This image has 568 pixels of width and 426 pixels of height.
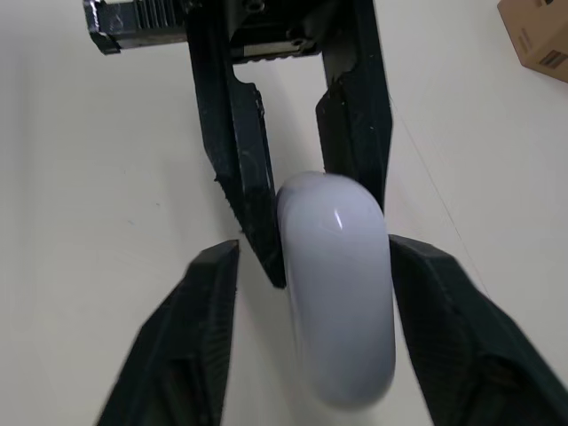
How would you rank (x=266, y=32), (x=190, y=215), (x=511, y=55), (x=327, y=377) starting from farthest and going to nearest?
(x=511, y=55), (x=190, y=215), (x=266, y=32), (x=327, y=377)

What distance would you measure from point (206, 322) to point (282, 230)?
2.9 centimetres

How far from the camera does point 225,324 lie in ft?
0.25

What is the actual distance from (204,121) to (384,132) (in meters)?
0.05

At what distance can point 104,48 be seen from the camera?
111 mm

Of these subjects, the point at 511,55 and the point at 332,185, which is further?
the point at 511,55

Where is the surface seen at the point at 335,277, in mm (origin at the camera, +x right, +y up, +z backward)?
(11, -14, -77)

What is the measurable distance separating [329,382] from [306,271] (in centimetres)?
2.6

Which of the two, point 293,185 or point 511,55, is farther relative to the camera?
point 511,55

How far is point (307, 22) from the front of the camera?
4.32 inches

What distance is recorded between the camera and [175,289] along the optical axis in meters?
0.07

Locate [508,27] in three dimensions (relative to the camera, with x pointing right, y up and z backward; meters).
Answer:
(0.313, 0.264, -0.476)

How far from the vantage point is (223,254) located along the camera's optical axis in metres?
0.08

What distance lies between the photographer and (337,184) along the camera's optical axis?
8.4 centimetres

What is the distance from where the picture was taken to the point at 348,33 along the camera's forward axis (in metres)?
0.10

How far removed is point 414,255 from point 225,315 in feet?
0.15

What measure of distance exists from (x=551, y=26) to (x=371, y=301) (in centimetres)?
52.2

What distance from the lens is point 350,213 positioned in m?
0.08

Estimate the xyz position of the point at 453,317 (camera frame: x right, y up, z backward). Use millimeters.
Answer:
(31, -19, -63)

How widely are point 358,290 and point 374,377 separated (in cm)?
2.1

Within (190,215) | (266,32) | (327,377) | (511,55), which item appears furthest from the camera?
(511,55)

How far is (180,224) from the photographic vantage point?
196 millimetres

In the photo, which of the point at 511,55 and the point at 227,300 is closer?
the point at 227,300
